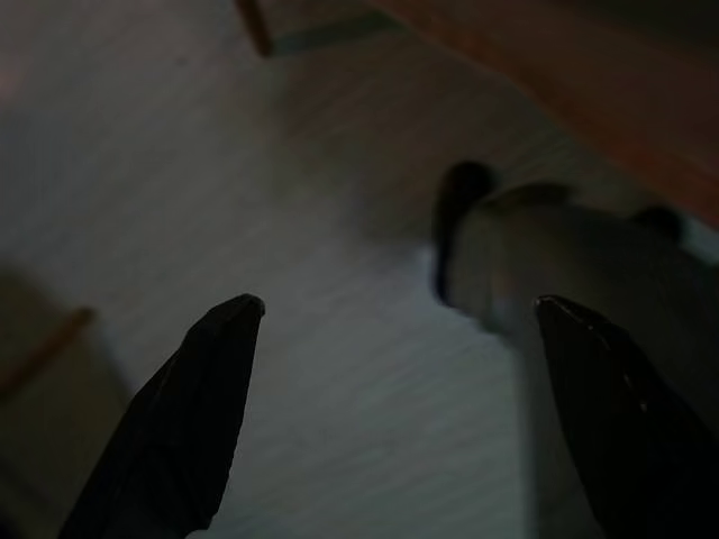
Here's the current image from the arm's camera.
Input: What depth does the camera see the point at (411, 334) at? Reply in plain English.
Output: From the lens, the point at (411, 334) is about 0.634 m away.
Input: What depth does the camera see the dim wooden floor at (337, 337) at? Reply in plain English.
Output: From the lens, the dim wooden floor at (337, 337) is about 0.654 m away.
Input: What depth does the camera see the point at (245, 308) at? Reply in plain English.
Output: From the lens, the point at (245, 308) is about 0.099 m away.
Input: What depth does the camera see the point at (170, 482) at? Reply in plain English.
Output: From the lens, the point at (170, 482) is about 0.068 m away.
